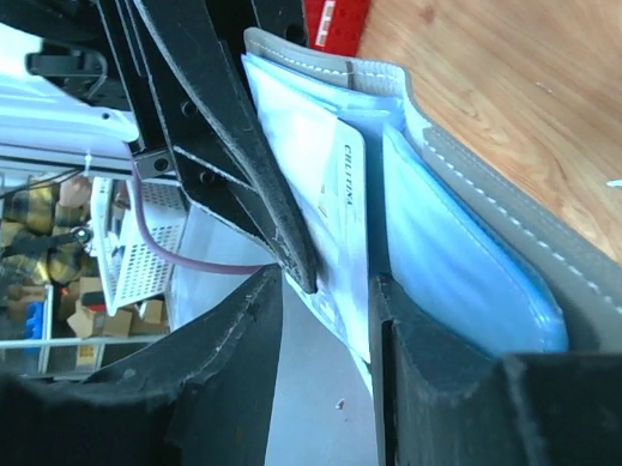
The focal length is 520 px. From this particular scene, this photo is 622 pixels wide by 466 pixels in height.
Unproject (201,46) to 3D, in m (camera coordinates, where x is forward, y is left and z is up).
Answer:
(0.162, 0.034, 0.059)

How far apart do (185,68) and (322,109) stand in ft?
0.192

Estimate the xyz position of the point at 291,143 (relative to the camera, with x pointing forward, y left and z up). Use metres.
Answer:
(0.148, 0.005, 0.026)

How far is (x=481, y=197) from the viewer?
3.86 inches

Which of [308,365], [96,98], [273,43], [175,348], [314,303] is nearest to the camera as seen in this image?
[175,348]

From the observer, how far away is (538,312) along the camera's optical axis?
0.084 m

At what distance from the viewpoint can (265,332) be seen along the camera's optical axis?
12.3cm

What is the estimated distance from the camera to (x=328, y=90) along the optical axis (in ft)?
0.414

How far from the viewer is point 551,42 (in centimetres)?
27.3

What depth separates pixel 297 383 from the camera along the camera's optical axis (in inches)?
20.06

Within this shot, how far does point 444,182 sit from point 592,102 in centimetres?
19.5

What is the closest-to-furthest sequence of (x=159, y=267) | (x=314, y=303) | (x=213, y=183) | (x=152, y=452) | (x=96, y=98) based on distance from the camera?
(x=152, y=452)
(x=314, y=303)
(x=213, y=183)
(x=96, y=98)
(x=159, y=267)

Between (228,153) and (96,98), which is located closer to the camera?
(228,153)

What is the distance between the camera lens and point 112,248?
3.253 ft

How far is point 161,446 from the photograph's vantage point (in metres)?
0.059

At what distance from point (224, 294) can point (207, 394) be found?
66.6 cm

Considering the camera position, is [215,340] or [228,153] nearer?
[215,340]

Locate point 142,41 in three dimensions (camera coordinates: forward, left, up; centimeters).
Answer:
(17.2, 5.6, 6.4)

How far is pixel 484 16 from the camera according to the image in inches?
12.58

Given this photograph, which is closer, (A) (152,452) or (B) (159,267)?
(A) (152,452)

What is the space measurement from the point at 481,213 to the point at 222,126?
0.304 ft

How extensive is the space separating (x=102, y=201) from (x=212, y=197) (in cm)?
93.2

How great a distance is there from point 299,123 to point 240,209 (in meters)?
0.065
